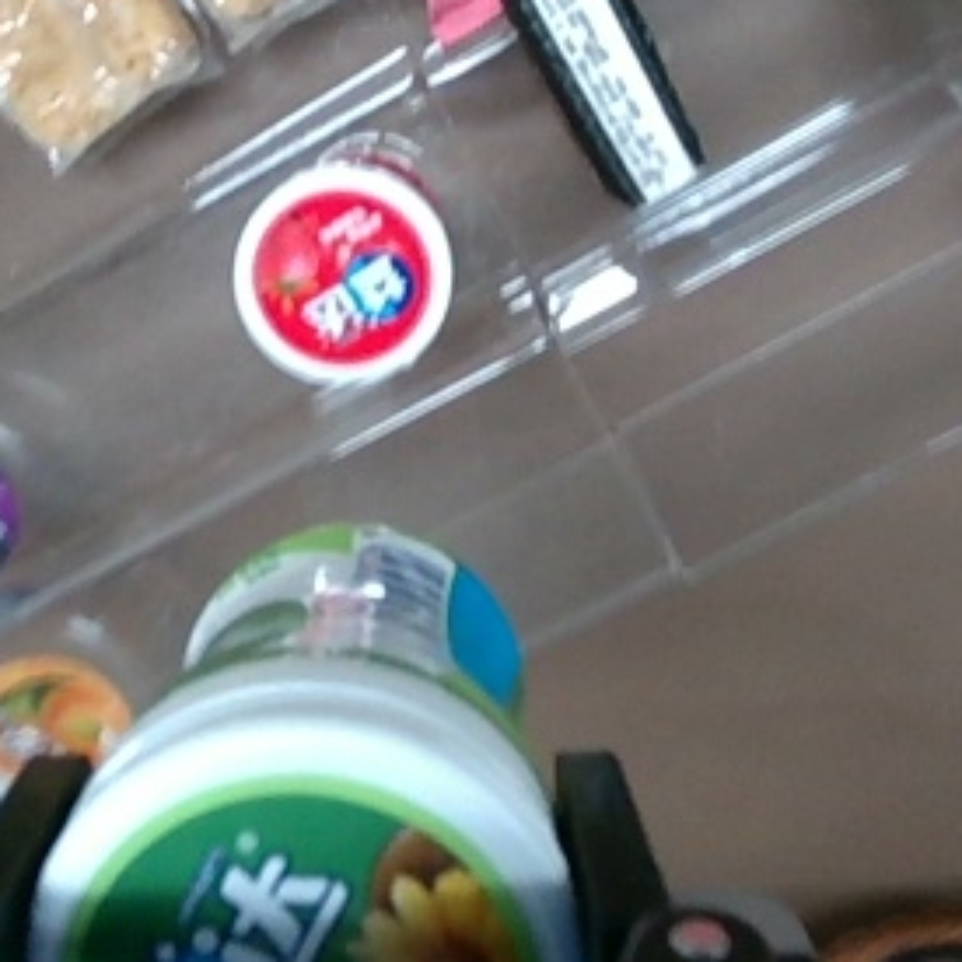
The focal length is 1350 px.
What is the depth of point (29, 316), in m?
0.518
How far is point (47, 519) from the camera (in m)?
0.533
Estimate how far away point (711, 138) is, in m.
0.495
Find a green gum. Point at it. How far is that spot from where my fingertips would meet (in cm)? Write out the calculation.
Where the fingertips would meet: at (333, 804), depth ≈ 15.5 cm
Green gum: at (306, 911), depth ≈ 12.5 cm
Forward = object depth - fingertip depth = 12.5 - 15.5 = -3.0 cm
Right of the fingertips ≈ -0.1 cm
Down from the fingertips ≈ 0.0 cm
Total distance = sqrt(forward^2 + right^2 + down^2) = sqrt((-3.0)^2 + (-0.1)^2 + 0.0^2) = 3.0 cm
